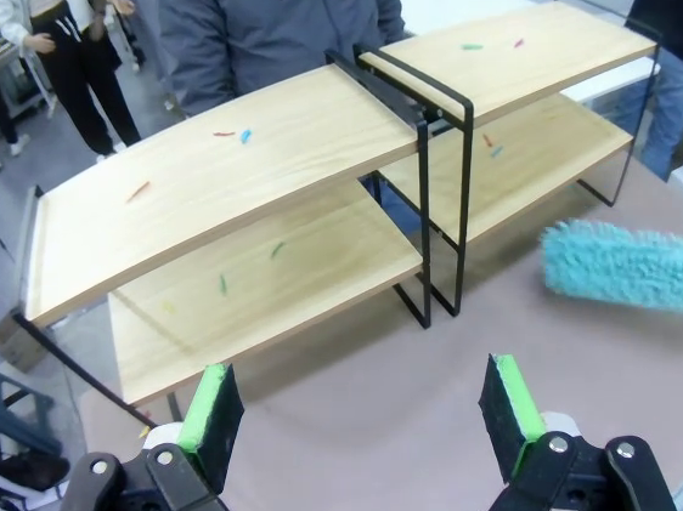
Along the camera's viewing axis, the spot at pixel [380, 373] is twenty-four inches out.
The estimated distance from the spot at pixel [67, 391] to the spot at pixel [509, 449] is seventy-three inches.
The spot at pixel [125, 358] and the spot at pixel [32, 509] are fifty-six inches apart.
